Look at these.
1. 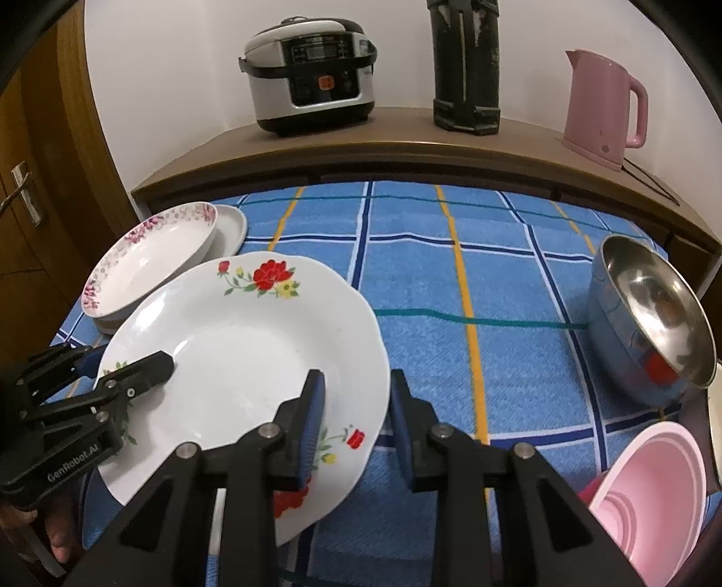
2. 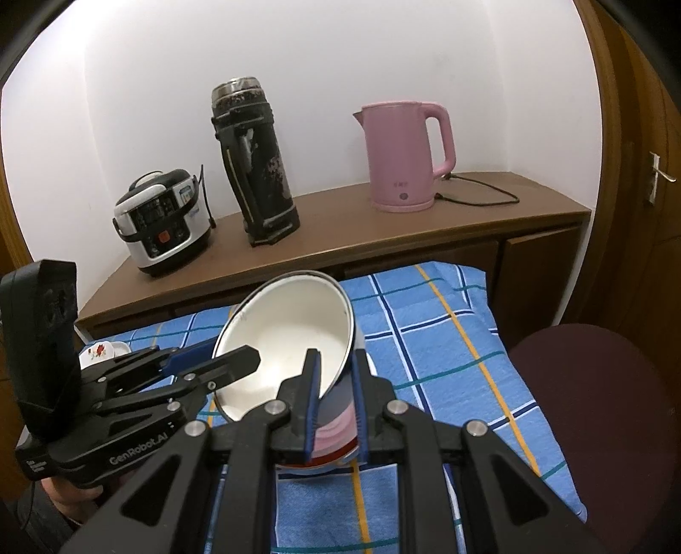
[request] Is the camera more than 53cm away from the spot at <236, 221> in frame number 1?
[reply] No
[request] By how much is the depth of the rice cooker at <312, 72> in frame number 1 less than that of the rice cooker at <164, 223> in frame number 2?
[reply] 15.6cm
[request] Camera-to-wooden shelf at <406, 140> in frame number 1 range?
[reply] 29.5cm
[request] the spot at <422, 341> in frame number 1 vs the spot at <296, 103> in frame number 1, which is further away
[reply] The spot at <296, 103> in frame number 1
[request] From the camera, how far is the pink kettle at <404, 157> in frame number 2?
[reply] 45.0cm
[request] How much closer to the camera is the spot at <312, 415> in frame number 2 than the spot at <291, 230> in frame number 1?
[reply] 17.0cm
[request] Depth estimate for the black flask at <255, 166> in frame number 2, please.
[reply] 41.7cm
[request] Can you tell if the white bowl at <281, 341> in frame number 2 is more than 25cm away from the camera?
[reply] No
